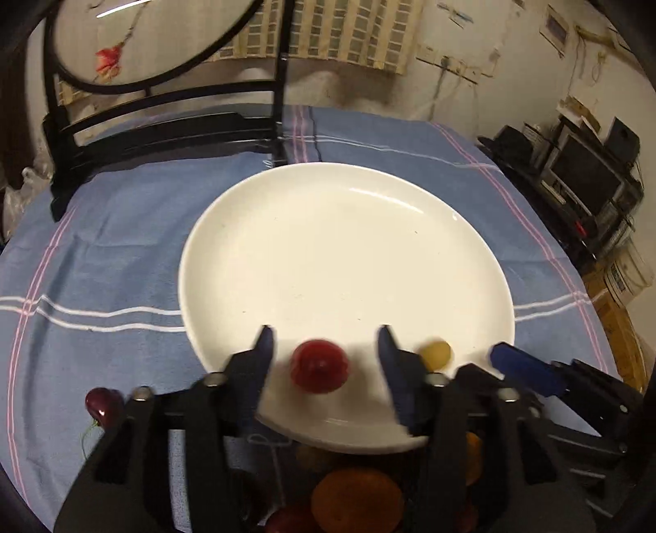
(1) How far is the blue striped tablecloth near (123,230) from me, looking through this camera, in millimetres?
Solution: roughly 196 mm
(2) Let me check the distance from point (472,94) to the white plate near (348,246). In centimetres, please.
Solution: roughly 117.9 cm
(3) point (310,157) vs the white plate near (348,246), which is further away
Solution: point (310,157)
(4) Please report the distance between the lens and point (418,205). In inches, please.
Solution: roughly 9.7 in
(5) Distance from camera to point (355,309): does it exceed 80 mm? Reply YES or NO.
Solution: YES
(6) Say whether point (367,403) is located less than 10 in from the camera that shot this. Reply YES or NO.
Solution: YES
